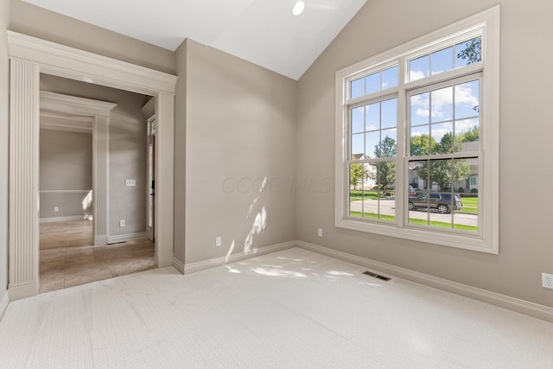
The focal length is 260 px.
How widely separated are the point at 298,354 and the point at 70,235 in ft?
19.0

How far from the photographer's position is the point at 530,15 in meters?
2.26

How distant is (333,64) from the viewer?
386cm

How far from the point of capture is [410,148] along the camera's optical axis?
315 centimetres

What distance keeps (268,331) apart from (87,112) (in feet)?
15.5

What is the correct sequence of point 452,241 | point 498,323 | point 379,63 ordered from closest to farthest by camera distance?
1. point 498,323
2. point 452,241
3. point 379,63

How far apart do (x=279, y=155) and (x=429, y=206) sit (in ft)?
7.43

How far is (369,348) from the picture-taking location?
1.81 metres

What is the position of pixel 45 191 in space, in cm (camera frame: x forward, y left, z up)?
(717, 646, -19)

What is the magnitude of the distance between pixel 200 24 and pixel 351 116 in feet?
7.60

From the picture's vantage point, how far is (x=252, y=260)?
3766 mm

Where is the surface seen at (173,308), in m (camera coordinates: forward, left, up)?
(2.33, 0.94, -1.13)

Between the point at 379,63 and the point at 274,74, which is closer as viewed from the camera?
the point at 379,63

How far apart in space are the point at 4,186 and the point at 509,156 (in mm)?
4586

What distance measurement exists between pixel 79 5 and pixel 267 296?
3.56 metres

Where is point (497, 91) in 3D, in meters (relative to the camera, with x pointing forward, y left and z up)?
(2.41, -2.07, 0.88)

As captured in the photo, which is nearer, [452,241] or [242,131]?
[452,241]

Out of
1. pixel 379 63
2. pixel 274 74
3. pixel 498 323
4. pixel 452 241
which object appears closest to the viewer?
pixel 498 323

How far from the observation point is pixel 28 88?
2.53 metres

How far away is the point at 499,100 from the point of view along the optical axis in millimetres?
2406

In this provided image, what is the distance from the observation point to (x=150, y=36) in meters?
3.19

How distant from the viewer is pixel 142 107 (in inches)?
197

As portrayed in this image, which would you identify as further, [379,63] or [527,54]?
[379,63]
